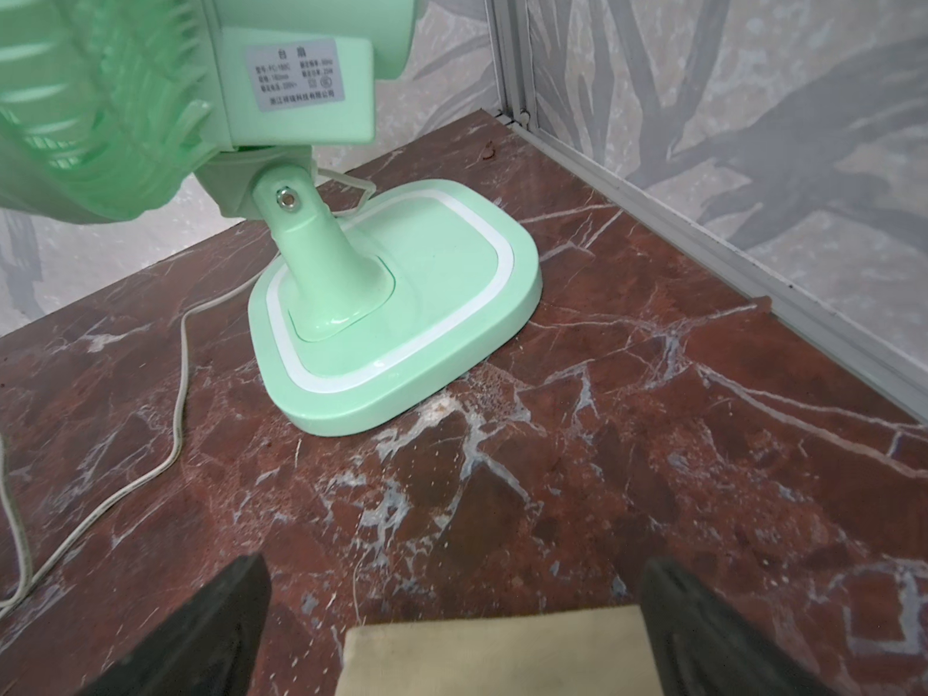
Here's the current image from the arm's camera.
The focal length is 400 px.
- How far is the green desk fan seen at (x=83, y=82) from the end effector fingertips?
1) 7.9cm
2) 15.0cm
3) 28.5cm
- 2) 15.0cm
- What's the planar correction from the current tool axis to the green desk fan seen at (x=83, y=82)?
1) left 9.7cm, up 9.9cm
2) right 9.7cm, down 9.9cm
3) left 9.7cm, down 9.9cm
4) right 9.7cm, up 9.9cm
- 1) left 9.7cm, up 9.9cm
